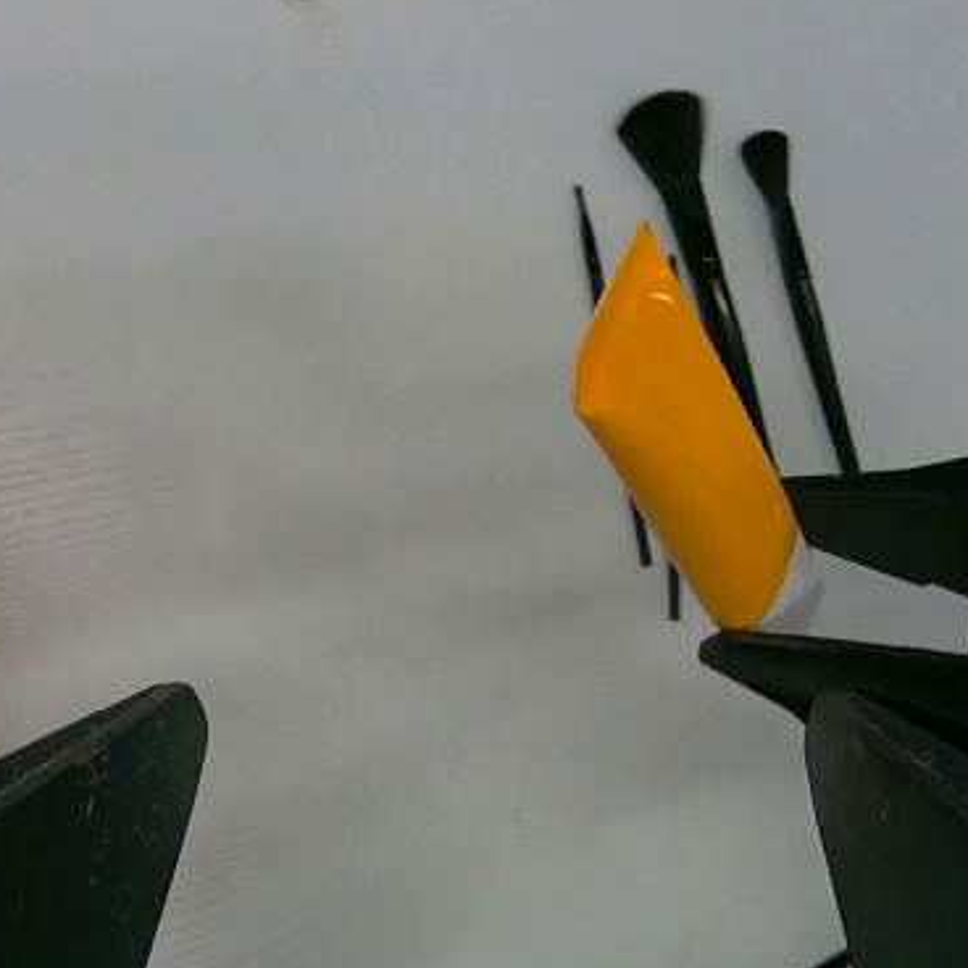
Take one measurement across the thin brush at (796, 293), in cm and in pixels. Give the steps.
Physical span ~ 14.0 cm
Endpoints: (761, 132), (826, 427)
Apparent span = sqrt((826 - 761)**2 + (427 - 132)**2) = 302 px
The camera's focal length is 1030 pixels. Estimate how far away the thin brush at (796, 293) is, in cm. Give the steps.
Depth = focal length * physical span / apparent span = 1030 * 14.0 / 302 = 47.7 cm
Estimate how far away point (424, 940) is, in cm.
37.6
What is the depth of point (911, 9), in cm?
54.3
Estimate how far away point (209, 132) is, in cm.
35.1
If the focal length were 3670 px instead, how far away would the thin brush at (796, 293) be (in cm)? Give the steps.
Depth = focal length * physical span / apparent span = 3670 * 14.0 / 302 = 170.1 cm
